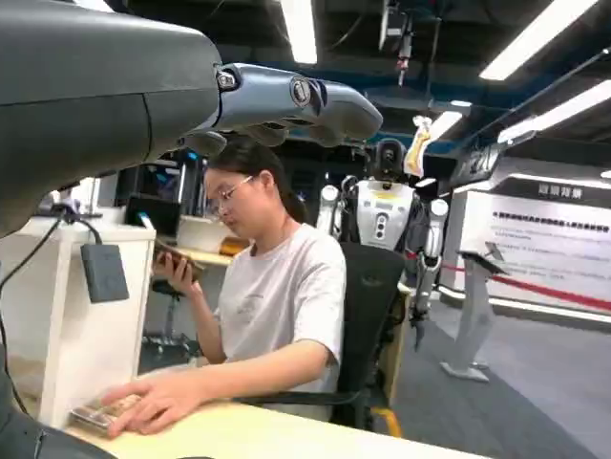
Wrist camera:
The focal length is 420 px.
For the point at x=347, y=390 and the point at x=536, y=306, whose distance to the camera is larger? Reply in plain English.
the point at x=536, y=306

For the point at x=292, y=428 and the point at x=603, y=261, whose distance to the camera is larger? Reply in plain English.
the point at x=603, y=261

For the point at x=272, y=197 and the point at x=560, y=266, whose distance to the camera is larger? Reply in plain English.
the point at x=560, y=266

need distance the point at x=347, y=390 to the point at x=536, y=306
Report lengths in millimetres. Reply in plain English.
It comes to 3041 millimetres.

I want to know how far the point at x=347, y=395 is from the camera. Report lengths in millimetres. Reply in plain English.
Somewhere near 796 millimetres.

How far apart, point to point, are the point at x=560, y=266 and the point at x=347, y=395? Report lengths in millimetres. Reply in plain English.
Best guess: 3295 millimetres.

